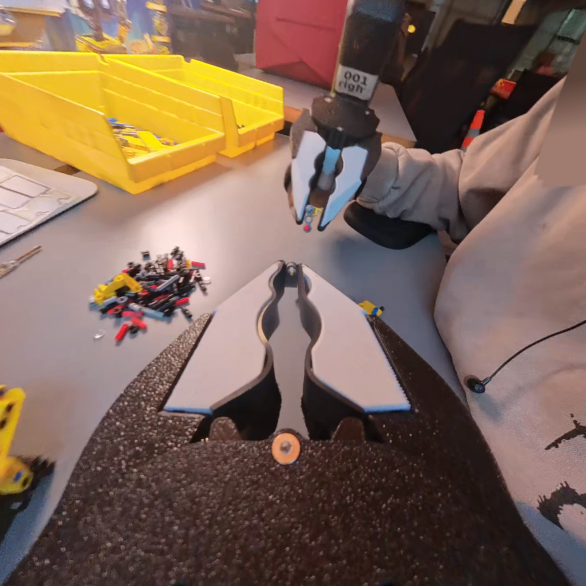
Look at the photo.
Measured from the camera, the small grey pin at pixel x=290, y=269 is 144 millimetres away.
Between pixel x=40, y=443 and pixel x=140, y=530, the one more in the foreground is pixel x=140, y=530.
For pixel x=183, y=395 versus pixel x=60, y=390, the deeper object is pixel x=60, y=390.
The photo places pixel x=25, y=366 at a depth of 186 millimetres.
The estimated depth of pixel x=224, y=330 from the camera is 89 millimetres.
